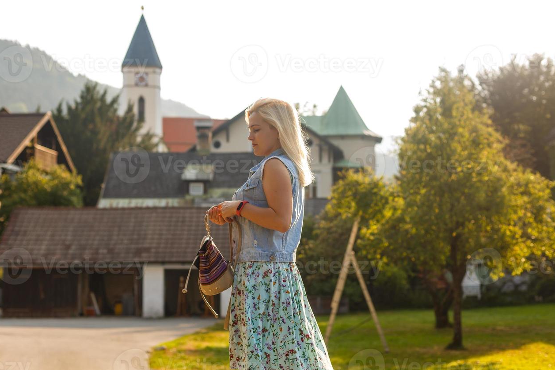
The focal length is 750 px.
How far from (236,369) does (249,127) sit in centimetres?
149

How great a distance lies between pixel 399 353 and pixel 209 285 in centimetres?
1358

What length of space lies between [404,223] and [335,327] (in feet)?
28.3

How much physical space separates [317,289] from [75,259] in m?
10.7

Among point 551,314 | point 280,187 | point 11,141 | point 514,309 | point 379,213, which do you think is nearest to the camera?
point 280,187

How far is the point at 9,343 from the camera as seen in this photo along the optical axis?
16859 mm

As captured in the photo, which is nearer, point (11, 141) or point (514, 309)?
point (514, 309)

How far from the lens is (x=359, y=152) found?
6240cm

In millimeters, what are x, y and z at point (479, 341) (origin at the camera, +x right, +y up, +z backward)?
(5303, -4091, -19752)

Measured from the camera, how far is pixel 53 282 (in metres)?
33.2

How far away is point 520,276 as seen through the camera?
113 ft

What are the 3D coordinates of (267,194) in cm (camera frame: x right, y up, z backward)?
(-6, -5, -445)

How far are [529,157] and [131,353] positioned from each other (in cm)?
3016

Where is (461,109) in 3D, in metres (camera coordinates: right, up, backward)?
(4.25, 1.74, -17.36)

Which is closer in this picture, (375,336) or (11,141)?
(375,336)

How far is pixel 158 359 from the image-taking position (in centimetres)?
1454

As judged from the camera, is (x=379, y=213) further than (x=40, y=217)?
No

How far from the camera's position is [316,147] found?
56.5m

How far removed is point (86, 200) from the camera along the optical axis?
191ft

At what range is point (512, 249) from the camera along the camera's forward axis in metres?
17.4

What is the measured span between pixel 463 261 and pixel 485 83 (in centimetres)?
3154

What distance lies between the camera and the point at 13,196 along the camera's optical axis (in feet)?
137

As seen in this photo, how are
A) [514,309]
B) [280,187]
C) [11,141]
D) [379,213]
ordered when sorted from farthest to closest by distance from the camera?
[11,141]
[514,309]
[379,213]
[280,187]
